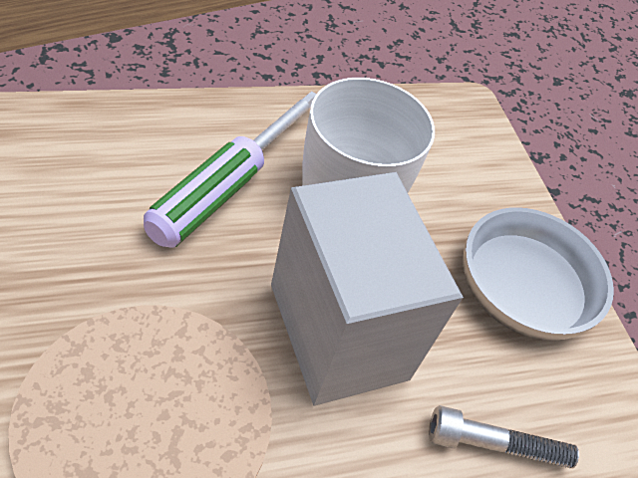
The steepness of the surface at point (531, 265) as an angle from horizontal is 0°.
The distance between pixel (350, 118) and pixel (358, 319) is 15.2 cm.
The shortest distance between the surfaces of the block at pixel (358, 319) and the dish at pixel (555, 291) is 4.3 cm.
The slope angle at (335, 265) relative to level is 0°.
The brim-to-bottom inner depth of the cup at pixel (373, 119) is 5.0 cm.
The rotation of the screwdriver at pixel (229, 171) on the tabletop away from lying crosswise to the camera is 56°.
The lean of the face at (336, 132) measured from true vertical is 6°.
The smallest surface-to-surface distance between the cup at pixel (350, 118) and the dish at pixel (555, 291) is 3.6 cm.
